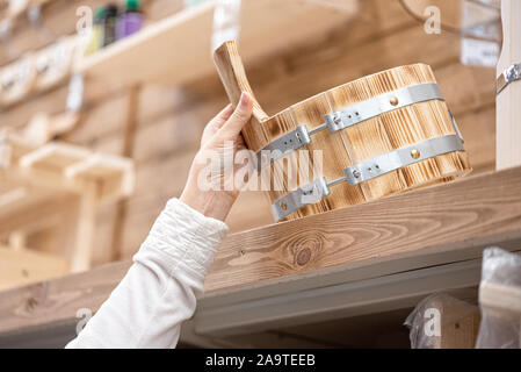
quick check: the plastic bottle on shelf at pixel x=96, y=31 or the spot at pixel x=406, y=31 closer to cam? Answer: spot at pixel x=406, y=31
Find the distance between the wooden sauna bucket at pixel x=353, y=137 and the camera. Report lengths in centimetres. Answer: 143.4
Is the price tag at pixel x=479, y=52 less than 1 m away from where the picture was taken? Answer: No
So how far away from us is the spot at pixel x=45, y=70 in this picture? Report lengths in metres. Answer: 2.987
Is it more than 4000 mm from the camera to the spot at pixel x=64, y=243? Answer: No
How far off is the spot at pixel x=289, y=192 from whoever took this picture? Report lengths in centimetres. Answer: 149.4
